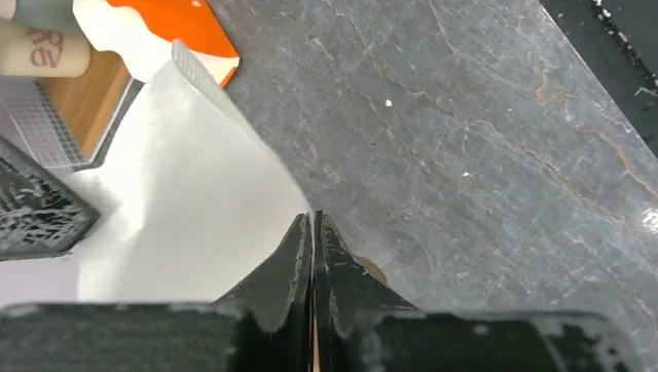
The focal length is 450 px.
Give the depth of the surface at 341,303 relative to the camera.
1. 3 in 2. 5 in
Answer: 1.
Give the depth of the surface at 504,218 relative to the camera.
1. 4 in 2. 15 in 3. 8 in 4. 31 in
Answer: 2.
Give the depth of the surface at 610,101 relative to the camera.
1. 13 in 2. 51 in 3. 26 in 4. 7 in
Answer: 1.
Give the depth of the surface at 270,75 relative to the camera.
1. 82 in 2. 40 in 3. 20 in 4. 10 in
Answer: 3.
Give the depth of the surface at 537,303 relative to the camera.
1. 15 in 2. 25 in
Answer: 1.
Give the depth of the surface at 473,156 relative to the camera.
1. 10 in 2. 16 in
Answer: 2.
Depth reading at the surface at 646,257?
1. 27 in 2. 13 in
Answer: 2.
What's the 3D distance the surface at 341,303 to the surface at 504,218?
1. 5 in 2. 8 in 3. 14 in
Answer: 3.
